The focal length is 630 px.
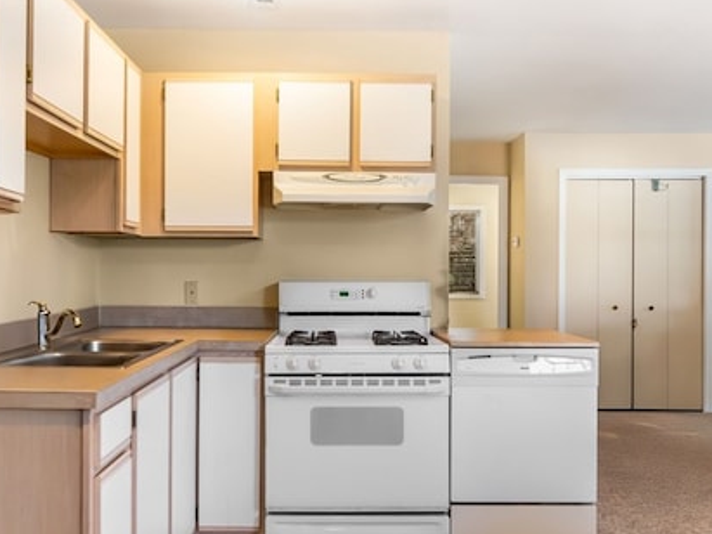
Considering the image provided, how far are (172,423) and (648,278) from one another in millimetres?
4619

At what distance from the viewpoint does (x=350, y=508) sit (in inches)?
100

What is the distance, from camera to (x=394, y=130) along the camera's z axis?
2.96 metres

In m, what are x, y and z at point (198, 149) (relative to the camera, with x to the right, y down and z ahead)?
(-0.74, -0.54, 2.93)

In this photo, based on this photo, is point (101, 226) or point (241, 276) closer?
point (101, 226)

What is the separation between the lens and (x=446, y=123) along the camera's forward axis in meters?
3.25

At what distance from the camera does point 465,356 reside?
2588 mm

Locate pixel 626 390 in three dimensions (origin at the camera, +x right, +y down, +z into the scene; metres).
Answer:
(2.35, 1.08, 5.53)

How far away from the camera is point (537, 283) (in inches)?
217

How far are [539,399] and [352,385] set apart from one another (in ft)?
2.53

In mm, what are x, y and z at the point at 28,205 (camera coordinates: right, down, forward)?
(-1313, -246, 2487)

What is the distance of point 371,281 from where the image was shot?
10.3ft

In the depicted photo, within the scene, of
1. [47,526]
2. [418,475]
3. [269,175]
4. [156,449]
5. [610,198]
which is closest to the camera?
[47,526]

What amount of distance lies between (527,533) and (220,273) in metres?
1.89

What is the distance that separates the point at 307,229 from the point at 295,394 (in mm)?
1030

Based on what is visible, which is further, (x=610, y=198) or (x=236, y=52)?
(x=610, y=198)

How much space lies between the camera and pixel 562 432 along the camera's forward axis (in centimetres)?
259

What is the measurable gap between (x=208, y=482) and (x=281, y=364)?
618 mm

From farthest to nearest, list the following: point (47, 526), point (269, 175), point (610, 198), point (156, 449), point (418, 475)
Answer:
1. point (610, 198)
2. point (269, 175)
3. point (418, 475)
4. point (156, 449)
5. point (47, 526)

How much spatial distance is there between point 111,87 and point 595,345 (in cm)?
222

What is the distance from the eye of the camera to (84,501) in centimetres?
152

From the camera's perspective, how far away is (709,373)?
5.48 meters
